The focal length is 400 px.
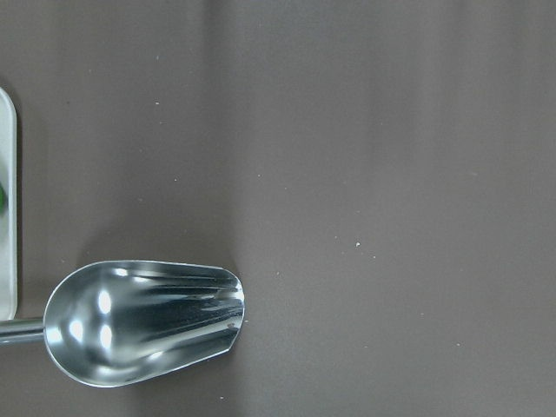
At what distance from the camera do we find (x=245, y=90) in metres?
0.33

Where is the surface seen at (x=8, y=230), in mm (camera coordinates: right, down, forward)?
(-226, 20, 334)

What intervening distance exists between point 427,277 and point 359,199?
87 millimetres

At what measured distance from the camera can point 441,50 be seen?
12.62 inches

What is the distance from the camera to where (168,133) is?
0.33 meters

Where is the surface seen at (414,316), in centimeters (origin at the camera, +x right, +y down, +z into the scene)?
(11.4, 9.2, 33.7)

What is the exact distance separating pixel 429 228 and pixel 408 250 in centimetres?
2.5

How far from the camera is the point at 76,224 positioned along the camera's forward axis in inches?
13.34

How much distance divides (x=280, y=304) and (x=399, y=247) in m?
0.11

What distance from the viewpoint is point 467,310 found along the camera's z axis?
335 mm

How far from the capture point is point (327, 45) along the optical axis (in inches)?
12.70

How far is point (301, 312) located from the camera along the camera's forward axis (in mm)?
339

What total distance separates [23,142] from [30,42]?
0.08m

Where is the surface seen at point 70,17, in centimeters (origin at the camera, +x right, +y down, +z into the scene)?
(-17.0, -15.5, 32.7)

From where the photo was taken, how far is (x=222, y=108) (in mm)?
328

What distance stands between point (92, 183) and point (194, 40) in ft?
0.48

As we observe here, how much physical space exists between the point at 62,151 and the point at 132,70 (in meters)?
0.09

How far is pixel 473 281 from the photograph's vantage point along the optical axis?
333mm
